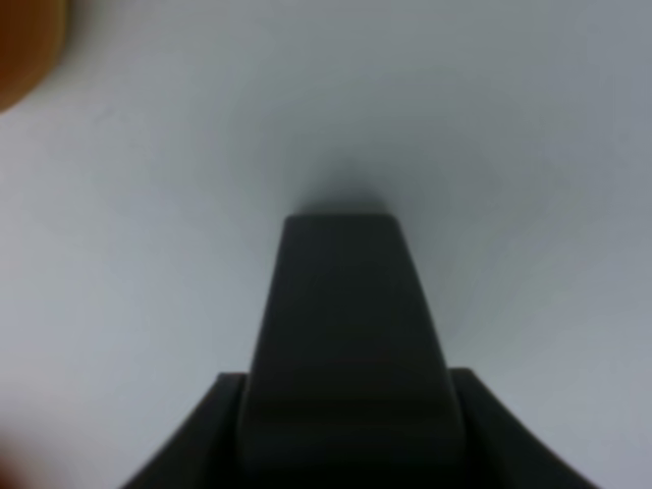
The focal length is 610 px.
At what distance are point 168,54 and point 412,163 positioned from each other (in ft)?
0.248

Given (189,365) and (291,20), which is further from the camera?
(189,365)

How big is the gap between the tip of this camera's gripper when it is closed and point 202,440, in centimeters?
3.7

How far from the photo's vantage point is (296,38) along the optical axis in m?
0.170

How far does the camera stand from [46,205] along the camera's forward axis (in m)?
0.187

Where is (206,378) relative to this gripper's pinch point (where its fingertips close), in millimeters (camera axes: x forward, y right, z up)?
(88, -45, -13)

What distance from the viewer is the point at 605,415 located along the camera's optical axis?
0.212m

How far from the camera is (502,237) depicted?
0.190 meters

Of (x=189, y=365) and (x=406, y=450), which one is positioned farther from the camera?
(x=189, y=365)

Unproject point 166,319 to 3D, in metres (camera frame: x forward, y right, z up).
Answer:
(0.201, -0.052, -0.023)

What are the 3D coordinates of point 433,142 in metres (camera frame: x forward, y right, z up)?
(0.180, 0.032, 0.031)

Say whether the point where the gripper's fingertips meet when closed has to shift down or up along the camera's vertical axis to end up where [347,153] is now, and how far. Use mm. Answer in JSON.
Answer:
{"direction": "up", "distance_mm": 59}

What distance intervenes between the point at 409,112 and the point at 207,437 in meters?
0.117

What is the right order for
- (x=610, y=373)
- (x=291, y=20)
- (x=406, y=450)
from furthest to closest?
(x=610, y=373) > (x=291, y=20) > (x=406, y=450)

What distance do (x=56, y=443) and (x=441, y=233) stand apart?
0.152m

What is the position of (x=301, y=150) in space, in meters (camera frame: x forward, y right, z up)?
(0.181, -0.007, 0.029)

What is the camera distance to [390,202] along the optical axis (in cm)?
18.6

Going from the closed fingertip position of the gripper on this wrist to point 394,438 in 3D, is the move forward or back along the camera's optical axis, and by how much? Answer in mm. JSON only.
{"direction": "back", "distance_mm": 34}

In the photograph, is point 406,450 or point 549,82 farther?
point 549,82

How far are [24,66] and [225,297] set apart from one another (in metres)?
0.088

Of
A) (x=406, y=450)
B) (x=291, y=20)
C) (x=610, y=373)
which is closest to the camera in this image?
(x=406, y=450)

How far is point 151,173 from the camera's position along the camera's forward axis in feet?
0.602

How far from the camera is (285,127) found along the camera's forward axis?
7.04 inches

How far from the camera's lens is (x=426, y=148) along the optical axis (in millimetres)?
181

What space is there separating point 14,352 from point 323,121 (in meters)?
0.127

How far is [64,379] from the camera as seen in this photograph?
209 mm

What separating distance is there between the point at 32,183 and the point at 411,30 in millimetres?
119
